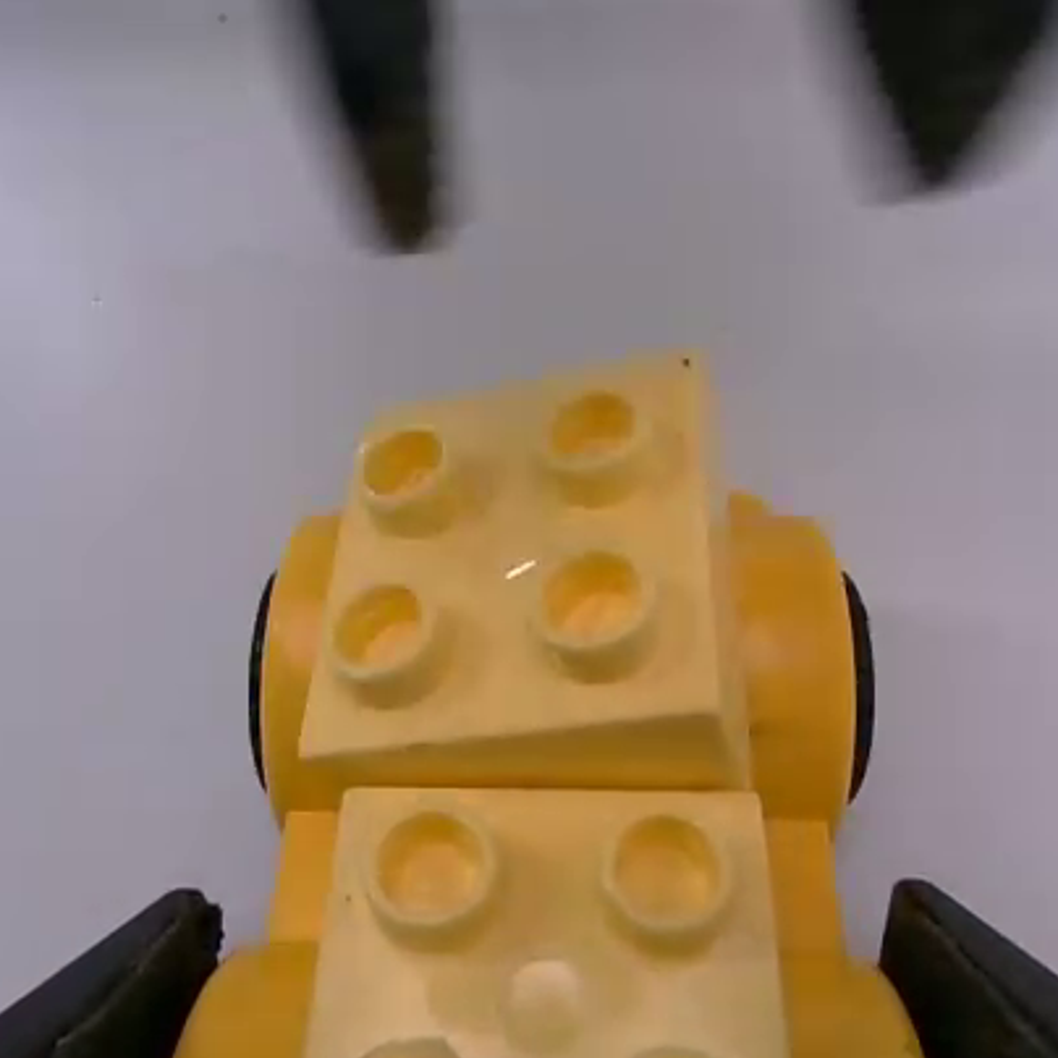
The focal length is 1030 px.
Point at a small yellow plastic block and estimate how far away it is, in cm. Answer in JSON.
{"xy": [551, 970], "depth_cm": 7.2}
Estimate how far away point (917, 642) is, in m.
0.133
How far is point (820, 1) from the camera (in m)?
0.245
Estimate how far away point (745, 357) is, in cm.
16.8
